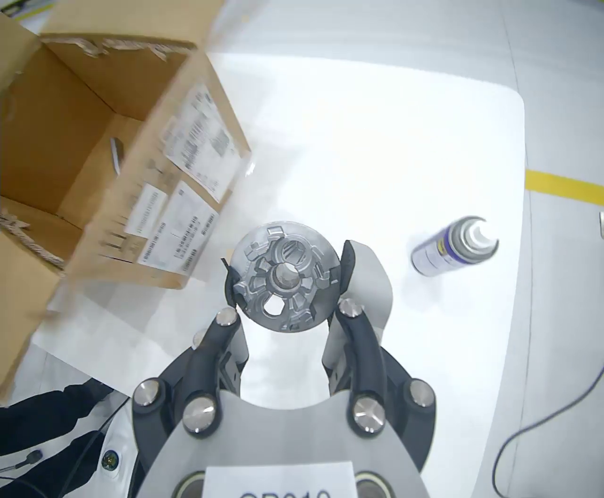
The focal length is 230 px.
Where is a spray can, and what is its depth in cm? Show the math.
Location: (450, 247)
Opposite edges: (443, 229), (462, 267)
Apparent span = sqrt((462 - 443)**2 + (267 - 229)**2) = 42 px
True span ~ 3.9 cm
Depth = focal length * true span / apparent span = 230 * 3.9 / 42 = 21.4 cm
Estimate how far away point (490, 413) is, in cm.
24.3
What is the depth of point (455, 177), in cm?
30.3
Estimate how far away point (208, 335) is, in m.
0.085
